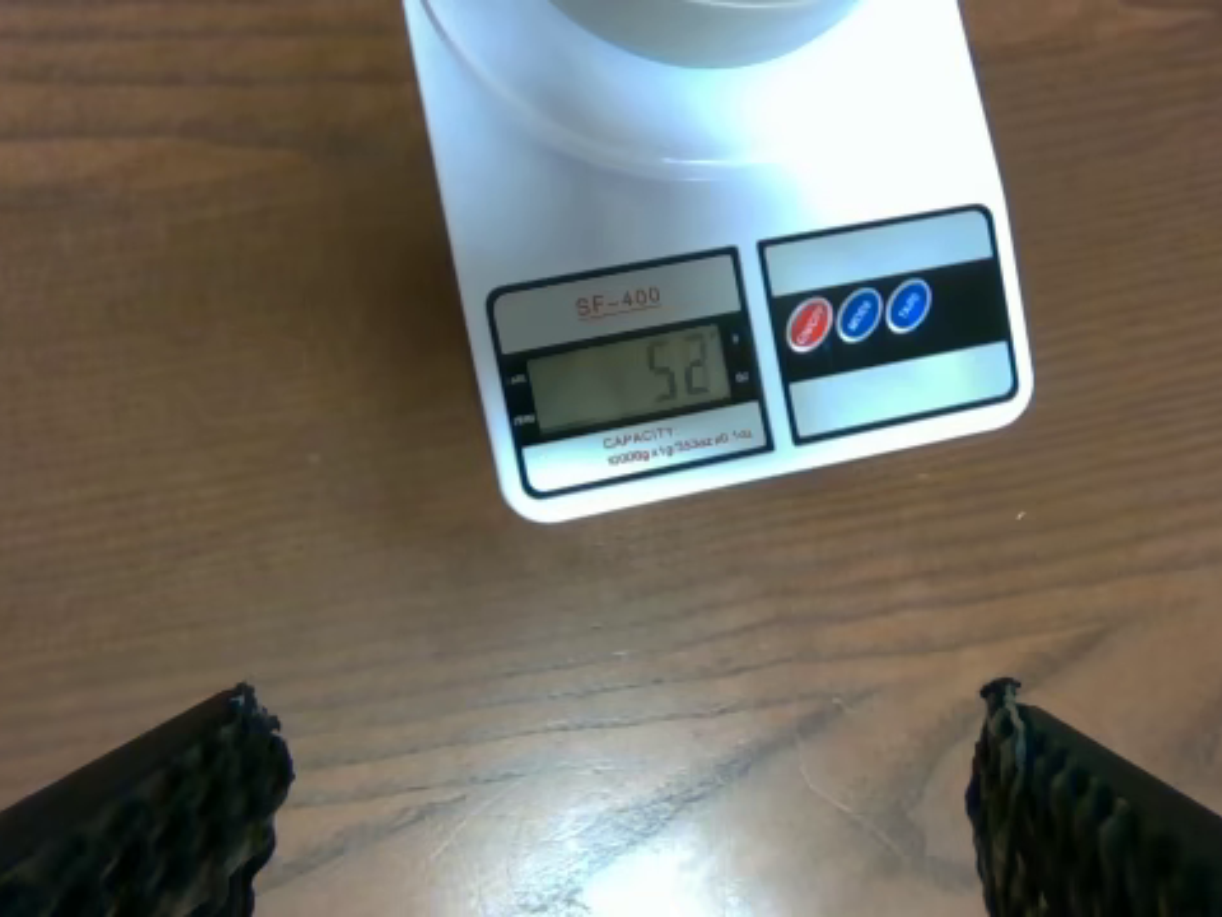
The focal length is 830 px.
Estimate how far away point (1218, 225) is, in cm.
25.9
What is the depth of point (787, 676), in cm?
23.3
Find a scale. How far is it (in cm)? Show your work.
Pixel: (726, 225)
Opposite edges: (457, 265), (994, 160)
Size in the image = √((994 − 457)² + (265 − 160)²) = 547 px
Real size ≈ 15.0 cm
Depth = focal length × real size / size in the image = 830 × 15.0 / 547 = 22.8 cm
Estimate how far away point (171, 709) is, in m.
0.214
